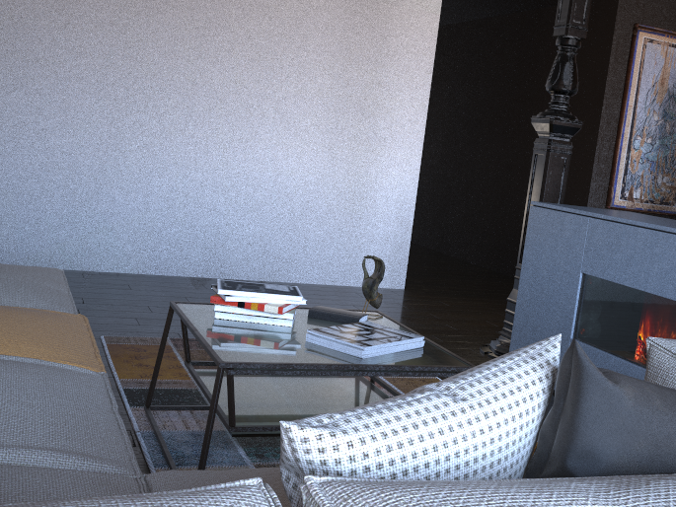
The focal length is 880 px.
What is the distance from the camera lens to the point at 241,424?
2442 millimetres

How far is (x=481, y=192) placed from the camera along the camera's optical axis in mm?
8482

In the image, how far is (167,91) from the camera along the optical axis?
565cm

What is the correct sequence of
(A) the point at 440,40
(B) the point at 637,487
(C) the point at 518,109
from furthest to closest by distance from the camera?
(A) the point at 440,40 > (C) the point at 518,109 > (B) the point at 637,487

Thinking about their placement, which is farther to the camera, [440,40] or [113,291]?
[440,40]

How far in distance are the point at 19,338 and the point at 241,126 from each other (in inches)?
146

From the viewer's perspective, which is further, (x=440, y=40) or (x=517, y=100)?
(x=440, y=40)

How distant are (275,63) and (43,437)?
4500 millimetres

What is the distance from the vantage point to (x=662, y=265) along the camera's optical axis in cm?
332

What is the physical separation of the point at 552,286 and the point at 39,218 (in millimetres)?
3217

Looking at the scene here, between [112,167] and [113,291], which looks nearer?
[113,291]

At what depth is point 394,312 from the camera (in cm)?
547

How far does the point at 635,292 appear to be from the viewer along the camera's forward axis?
3485 mm

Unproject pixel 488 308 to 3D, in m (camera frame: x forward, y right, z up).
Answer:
(6.03, 1.04, -0.38)

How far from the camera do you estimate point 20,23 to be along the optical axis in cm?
530

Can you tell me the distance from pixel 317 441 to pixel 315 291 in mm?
4935

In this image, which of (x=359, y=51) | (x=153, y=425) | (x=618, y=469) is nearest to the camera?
(x=618, y=469)

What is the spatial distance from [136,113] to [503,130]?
12.5ft

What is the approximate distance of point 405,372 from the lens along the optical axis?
2.46 m

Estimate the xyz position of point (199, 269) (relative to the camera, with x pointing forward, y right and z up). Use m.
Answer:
(5.90, -0.91, -0.11)

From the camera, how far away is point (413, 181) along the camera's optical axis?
6318 mm

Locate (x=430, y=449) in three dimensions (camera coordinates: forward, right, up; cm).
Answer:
(102, 11, -23)

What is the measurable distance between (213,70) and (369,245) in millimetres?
1622
